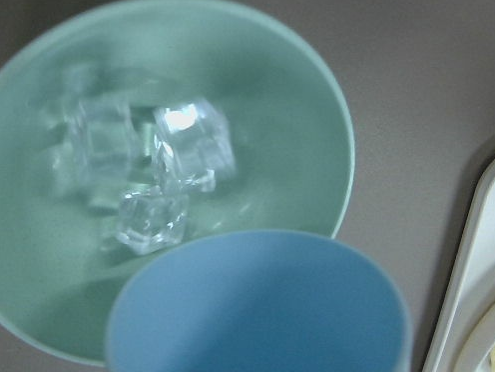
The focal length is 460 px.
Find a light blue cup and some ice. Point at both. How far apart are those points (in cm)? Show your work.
Light blue cup: at (258, 301), depth ≈ 16.8 cm
Ice: at (150, 216), depth ≈ 21.1 cm
Gap in the image plane ≈ 5.2 cm
Depth gap = 21.1 - 16.8 = 4.3 cm
Distance = √(gap in the image plane² + depth gap²) = √(5.2² + 4.3²) = 6.7 cm
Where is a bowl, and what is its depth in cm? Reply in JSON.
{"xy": [24, 227], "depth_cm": 16.7}
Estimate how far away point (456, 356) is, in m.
0.361
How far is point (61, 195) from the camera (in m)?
0.185
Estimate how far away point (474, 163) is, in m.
0.295
